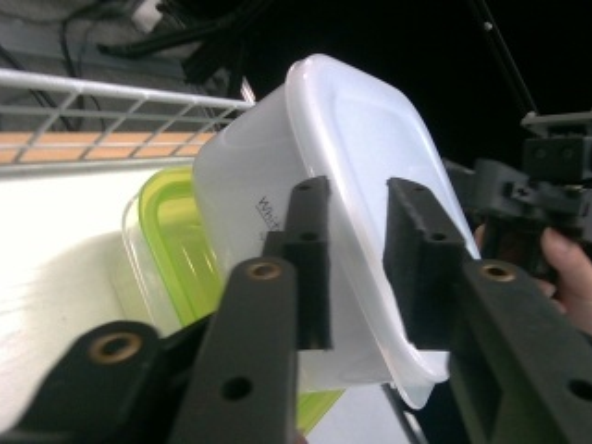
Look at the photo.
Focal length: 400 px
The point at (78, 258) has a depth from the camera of 6.6 in.
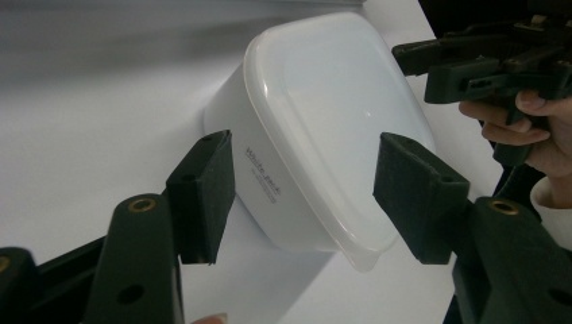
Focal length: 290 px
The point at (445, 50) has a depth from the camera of 8.9 in.
